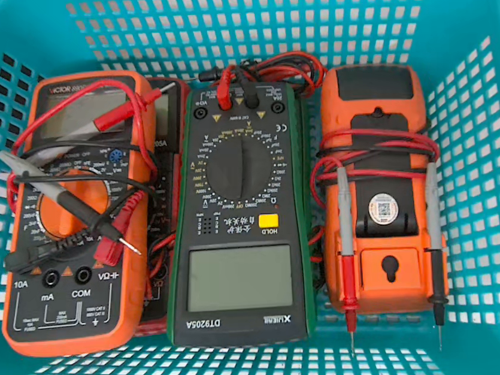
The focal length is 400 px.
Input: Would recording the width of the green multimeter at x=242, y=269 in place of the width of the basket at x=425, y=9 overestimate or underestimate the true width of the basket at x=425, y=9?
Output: underestimate
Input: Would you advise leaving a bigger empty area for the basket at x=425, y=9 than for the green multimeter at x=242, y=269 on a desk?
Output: yes
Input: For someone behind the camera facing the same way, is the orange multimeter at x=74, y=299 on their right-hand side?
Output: no
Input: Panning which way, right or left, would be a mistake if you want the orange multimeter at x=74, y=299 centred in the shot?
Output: right
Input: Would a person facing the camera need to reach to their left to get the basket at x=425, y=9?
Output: yes
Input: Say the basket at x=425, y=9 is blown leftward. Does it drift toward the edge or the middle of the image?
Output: the middle
